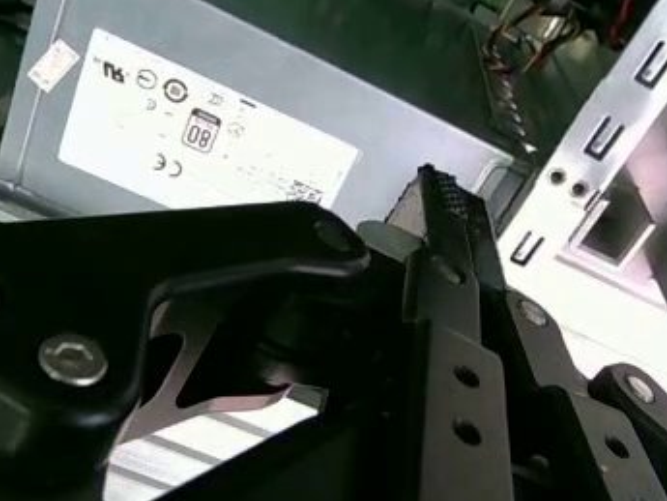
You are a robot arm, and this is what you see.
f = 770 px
1. distance from camera to point x=312, y=461?
83 millimeters
2. Verify: point x=350, y=235 has smaller depth from the camera than point x=174, y=39.
yes
3. Where along the depth axis is point x=360, y=171, counting from the camera?
220 millimeters
4. Looking at this photo, what's the depth of point x=124, y=360?
79 millimeters
5. What's the z-distance of point x=352, y=447 from the camera?
87 millimeters
6. What's the camera's distance to point x=192, y=142?
221 millimeters
7. Between point x=124, y=360 and point x=360, y=171, what's the distance?
148 millimeters
